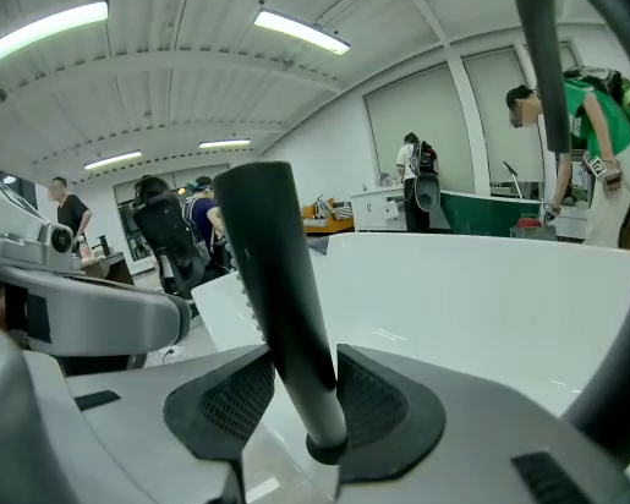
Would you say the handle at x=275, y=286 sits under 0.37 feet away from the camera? yes
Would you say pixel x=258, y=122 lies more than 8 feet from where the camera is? yes
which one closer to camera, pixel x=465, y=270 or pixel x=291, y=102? pixel x=465, y=270
